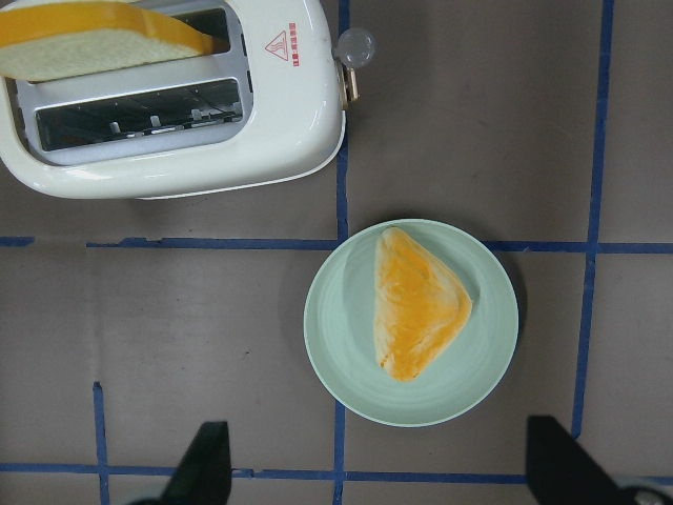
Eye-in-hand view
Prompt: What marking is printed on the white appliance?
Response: A red warning triangle with red characters

Prompt: From the wrist camera's point of view, how high or low is the small lever knob at pixel (353,43) relative to the gripper's aim?
Response: 6.9 in up

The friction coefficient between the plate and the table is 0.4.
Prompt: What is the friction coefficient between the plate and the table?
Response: The friction coefficient between the plate and the table is 0.4.

Prompt: In the approach direction, what's the distance between the fingertips and the small lever knob at pixel (353,43)?
Response: 6.3 in

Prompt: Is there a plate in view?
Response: Yes, there is

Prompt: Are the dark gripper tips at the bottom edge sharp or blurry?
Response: Blurry

